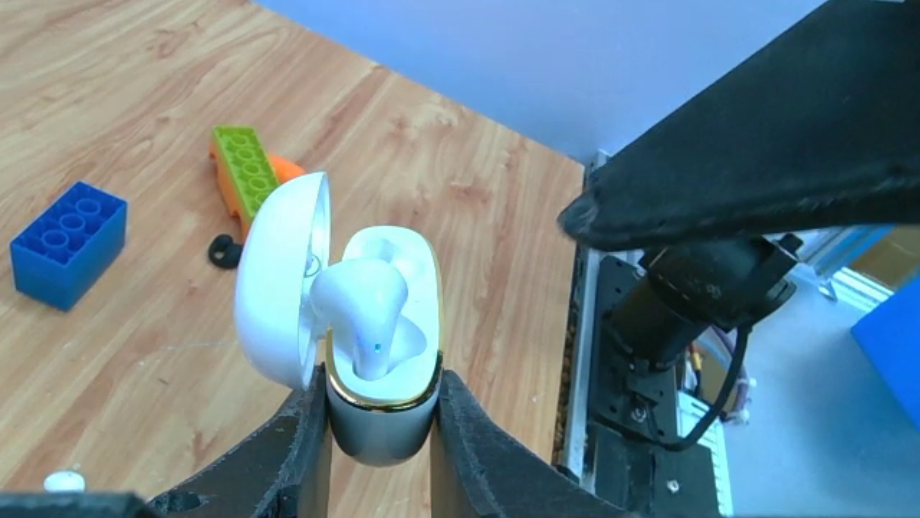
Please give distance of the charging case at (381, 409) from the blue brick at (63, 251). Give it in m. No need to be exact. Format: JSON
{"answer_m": 0.29}
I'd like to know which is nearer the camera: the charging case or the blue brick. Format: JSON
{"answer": "charging case"}
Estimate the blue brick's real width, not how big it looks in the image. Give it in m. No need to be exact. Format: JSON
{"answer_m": 0.04}
